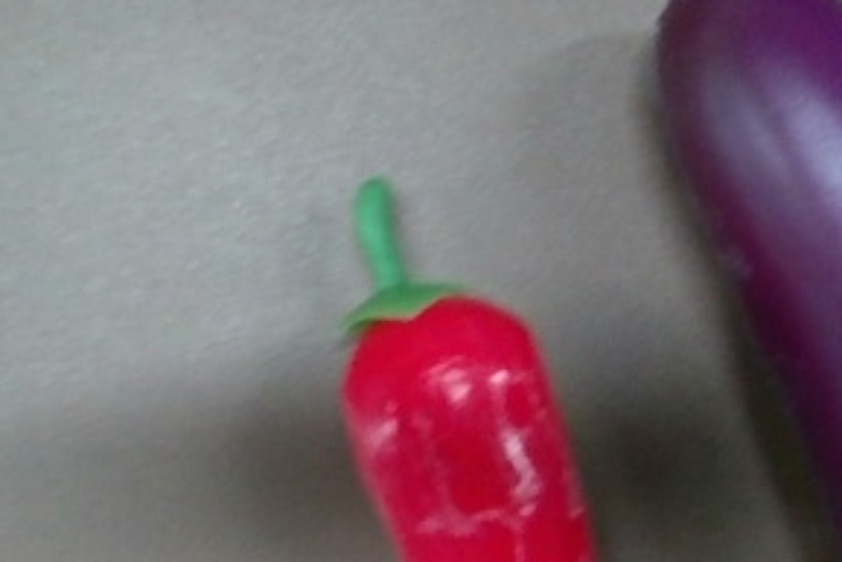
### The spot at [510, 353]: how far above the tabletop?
21 mm

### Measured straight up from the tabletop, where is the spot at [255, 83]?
0 mm

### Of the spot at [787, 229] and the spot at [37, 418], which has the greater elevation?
the spot at [787, 229]

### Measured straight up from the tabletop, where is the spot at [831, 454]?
23 mm

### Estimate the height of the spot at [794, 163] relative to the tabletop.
32 mm

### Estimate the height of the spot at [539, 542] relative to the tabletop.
24 mm

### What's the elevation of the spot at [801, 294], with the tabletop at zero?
29 mm

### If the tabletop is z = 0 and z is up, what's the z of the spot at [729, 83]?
29 mm

